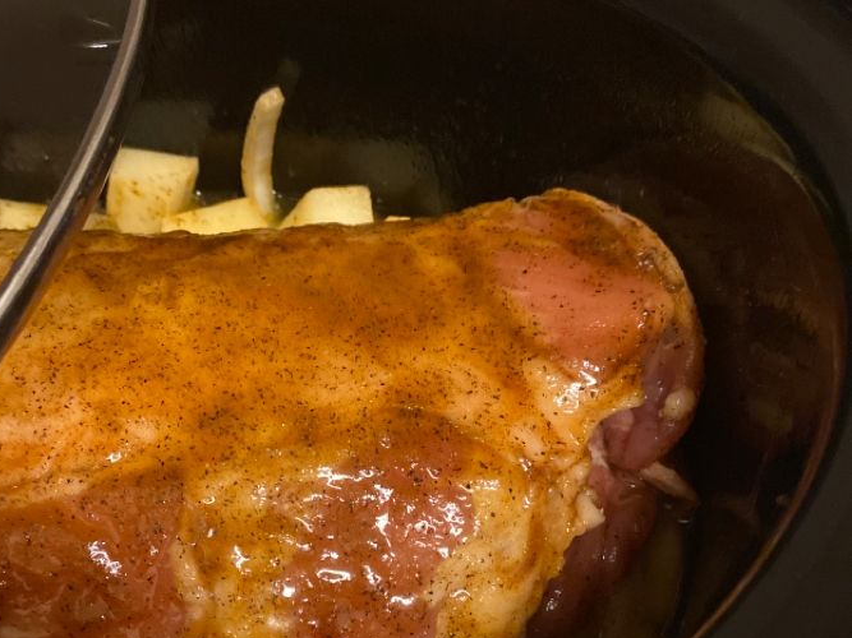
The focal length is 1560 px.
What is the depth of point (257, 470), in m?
0.326
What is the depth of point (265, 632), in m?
0.331
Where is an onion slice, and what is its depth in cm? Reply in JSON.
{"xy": [262, 151], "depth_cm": 43.8}
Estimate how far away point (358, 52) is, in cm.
41.2
